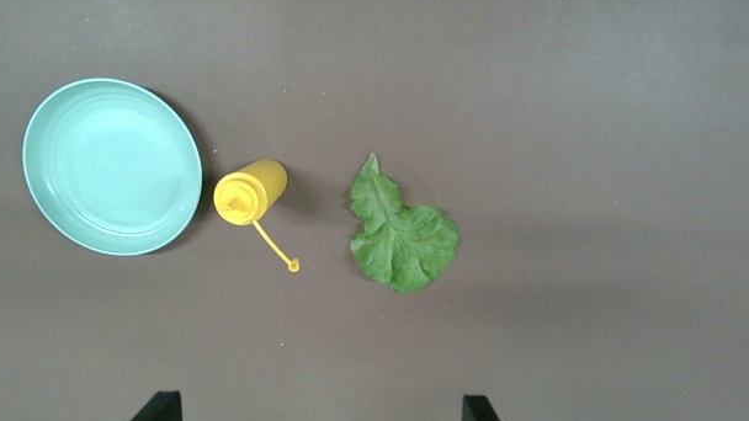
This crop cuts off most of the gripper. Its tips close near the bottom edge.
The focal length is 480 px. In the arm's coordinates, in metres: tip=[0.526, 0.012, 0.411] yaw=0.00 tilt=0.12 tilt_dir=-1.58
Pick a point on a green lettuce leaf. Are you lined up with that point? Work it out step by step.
Green lettuce leaf: at (405, 245)
Where the gripper would land: (345, 200)
Error right in the picture ~ 0.071 m
Error up in the picture ~ -0.053 m
Picture right, in the arm's axes = (cos(yaw), sin(yaw)) = (cos(0.00), sin(0.00)) = (1.000, 0.000)
Picture up, in the arm's axes = (-sin(yaw), cos(yaw)) = (0.000, 1.000)
Move = error right * picture right + error up * picture up = 0.071 * (1.000, 0.000) + (-0.053) * (0.000, 1.000) = (0.071, -0.053) m
New position = tip + move = (0.526, 0.012) + (0.071, -0.053) = (0.597, -0.041) m
Length of the move = sqrt(0.071**2 + (-0.053)**2) = 0.089 m
Lined up (within 0.02 m)? 0.089 >= 0.02, so no
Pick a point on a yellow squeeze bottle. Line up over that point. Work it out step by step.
Yellow squeeze bottle: at (246, 192)
Where the gripper would land: (345, 200)
Error right in the picture ~ -0.080 m
Error up in the picture ~ 0.035 m
Picture right, in the arm's axes = (cos(yaw), sin(yaw)) = (cos(0.00), sin(0.00)) = (1.000, 0.000)
Picture up, in the arm's axes = (-sin(yaw), cos(yaw)) = (0.000, 1.000)
Move = error right * picture right + error up * picture up = -0.080 * (1.000, 0.000) + 0.035 * (0.000, 1.000) = (-0.080, 0.035) m
New position = tip + move = (0.526, 0.012) + (-0.080, 0.035) = (0.446, 0.047) m
Length of the move = sqrt((-0.080)**2 + 0.035**2) = 0.087 m
Lined up already (within 0.02 m)? 0.087 >= 0.02, so no
